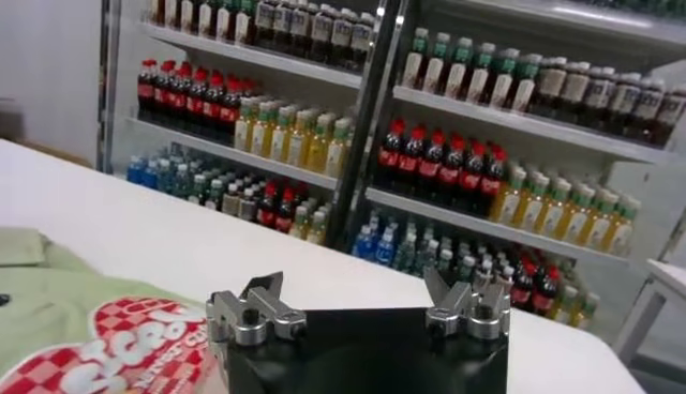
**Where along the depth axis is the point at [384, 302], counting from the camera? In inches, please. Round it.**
18 in.

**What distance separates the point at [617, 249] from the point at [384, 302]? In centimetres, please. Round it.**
108 cm.

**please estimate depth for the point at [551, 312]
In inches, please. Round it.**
48 in.

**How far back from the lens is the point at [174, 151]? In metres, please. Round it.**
1.64 m.

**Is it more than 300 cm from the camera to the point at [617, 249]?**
No.

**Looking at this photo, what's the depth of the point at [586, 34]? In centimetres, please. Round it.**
115 cm.

